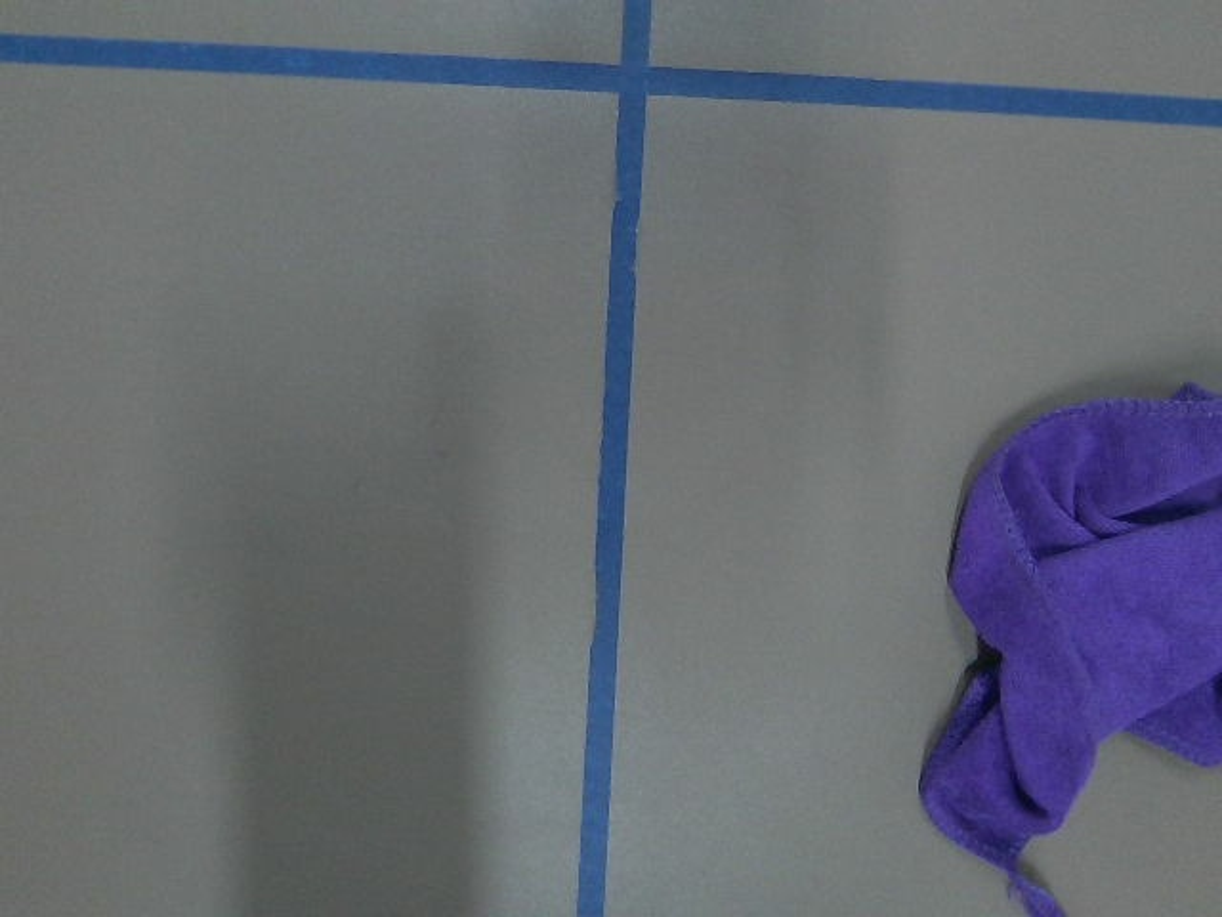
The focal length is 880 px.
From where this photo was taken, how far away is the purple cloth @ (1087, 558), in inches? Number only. 12.0
